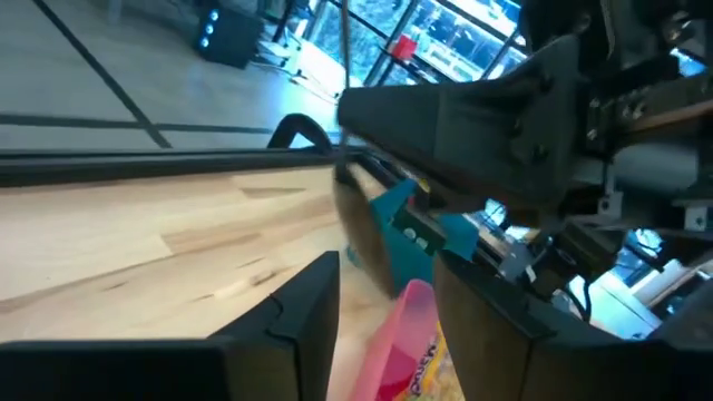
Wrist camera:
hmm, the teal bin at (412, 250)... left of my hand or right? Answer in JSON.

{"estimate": "right"}

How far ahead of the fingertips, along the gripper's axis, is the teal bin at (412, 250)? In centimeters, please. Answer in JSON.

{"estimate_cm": 23.4}

